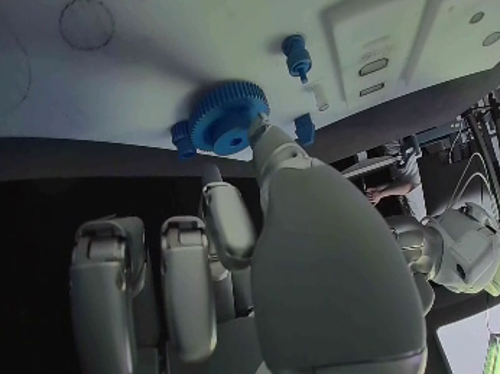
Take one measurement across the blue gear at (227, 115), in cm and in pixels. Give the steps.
Actual span ≈ 5.8 cm
Opposite edges: (205, 150), (249, 82)
Apparent span = sqrt((249 - 205)^2 + (150 - 82)^2) = 81 px
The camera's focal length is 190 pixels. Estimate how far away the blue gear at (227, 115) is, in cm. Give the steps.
Depth = focal length * actual span / apparent span = 190 * 5.8 / 81 = 13.6 cm
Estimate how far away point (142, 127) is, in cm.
12.8
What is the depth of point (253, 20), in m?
0.076
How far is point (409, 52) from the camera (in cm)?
10.8
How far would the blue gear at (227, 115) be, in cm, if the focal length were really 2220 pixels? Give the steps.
Depth = focal length * actual span / apparent span = 2220 * 5.8 / 81 = 159.0 cm
